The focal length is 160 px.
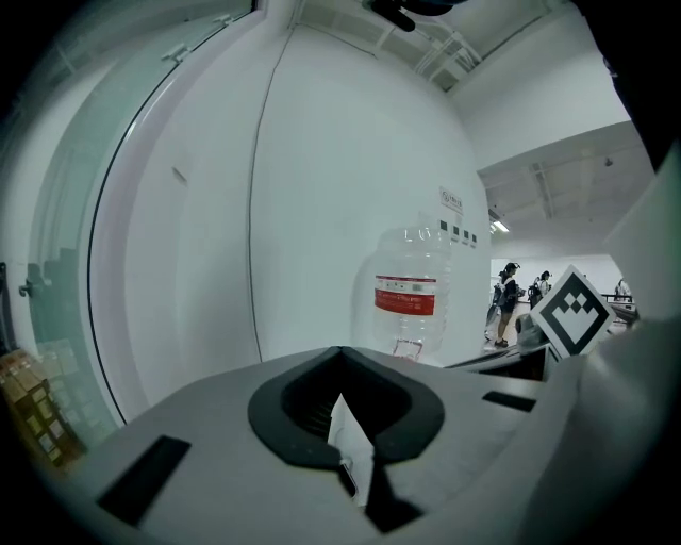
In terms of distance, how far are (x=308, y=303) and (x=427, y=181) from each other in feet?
2.920

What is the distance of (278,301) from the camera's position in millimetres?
484

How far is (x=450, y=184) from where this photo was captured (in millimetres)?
873

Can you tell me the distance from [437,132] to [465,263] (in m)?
1.010

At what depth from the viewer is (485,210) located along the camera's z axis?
1.112 m

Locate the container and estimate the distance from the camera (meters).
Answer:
(408, 291), 0.405 meters

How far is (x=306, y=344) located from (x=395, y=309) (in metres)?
0.317

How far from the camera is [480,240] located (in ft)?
3.342

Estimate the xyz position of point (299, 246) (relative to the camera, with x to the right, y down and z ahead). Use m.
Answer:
(-0.136, -0.079, 0.515)

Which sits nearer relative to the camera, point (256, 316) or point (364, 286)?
point (256, 316)

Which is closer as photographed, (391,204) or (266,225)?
(266,225)

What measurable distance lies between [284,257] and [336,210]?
0.828ft

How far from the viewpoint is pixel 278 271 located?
1.595 feet

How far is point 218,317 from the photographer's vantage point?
1.338 ft

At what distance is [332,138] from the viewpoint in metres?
0.564

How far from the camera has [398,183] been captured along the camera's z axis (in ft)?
2.247

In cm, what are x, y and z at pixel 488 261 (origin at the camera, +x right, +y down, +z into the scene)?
(126.5, -7.8, 108.5)
